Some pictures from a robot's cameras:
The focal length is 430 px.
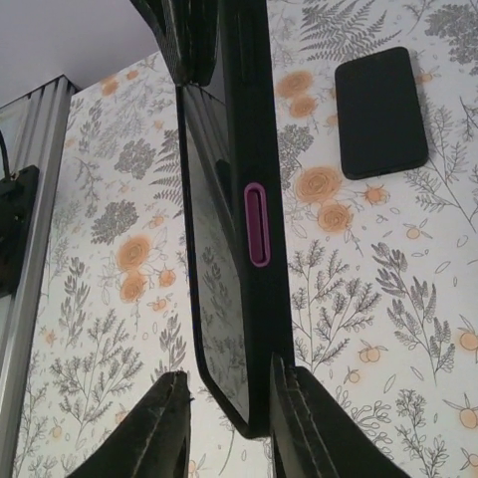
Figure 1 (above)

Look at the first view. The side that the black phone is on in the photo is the right.
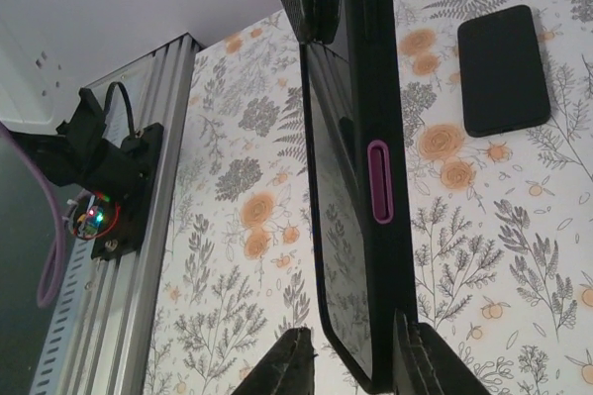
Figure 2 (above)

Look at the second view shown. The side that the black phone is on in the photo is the right.
